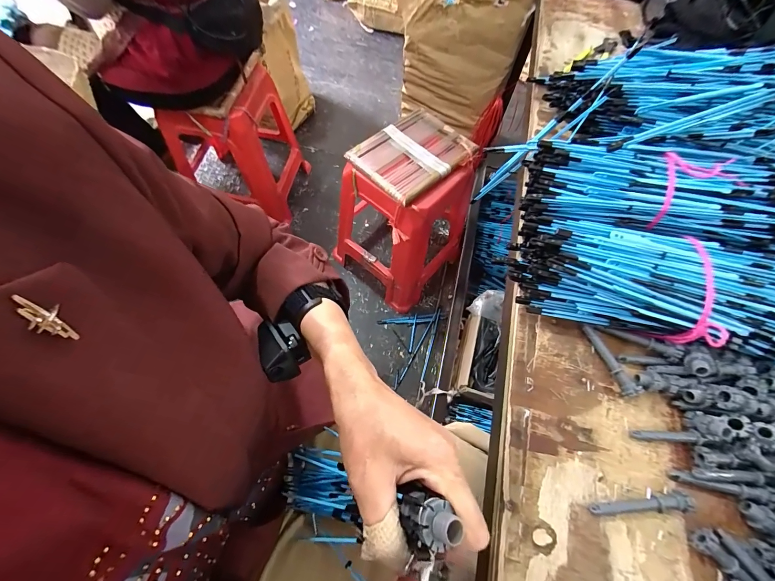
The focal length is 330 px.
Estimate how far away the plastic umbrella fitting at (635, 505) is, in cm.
32.3
